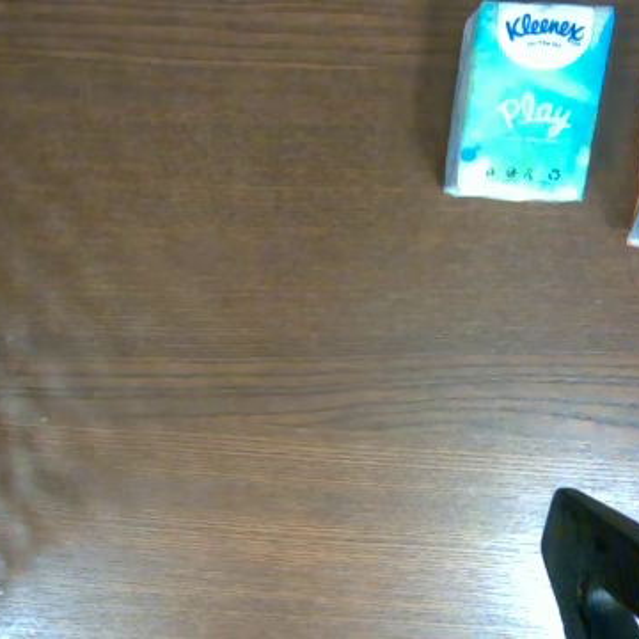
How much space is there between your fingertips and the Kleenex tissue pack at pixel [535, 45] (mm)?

221

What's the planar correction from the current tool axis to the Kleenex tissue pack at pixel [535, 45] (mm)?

107 to the right / 71 up

